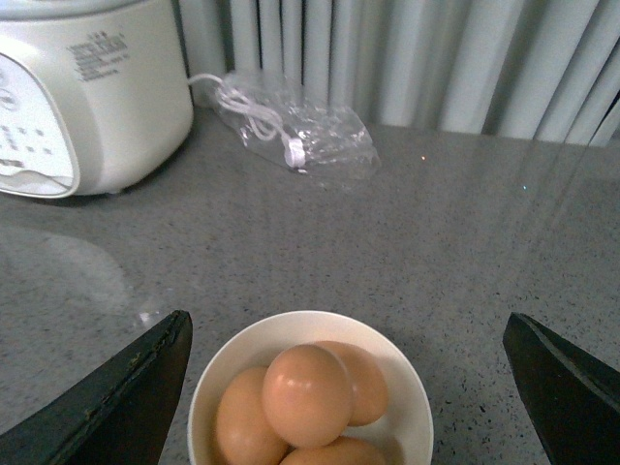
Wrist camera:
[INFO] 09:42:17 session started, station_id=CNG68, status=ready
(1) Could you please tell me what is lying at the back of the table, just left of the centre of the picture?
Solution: It is a clear plastic bag with a white cable in it.
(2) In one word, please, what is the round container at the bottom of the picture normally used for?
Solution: Serving
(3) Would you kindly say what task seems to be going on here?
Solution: The gripper seems to be about to pick up an egg from the bowl.
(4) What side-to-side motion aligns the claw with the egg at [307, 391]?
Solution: left by 0.009 m
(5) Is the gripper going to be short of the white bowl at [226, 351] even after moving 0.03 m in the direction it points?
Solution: yes
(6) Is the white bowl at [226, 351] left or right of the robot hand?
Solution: left
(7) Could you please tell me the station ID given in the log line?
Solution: The station ID is CNG68.
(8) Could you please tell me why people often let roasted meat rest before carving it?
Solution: Resting helps the meat keep its juices when it is cut.
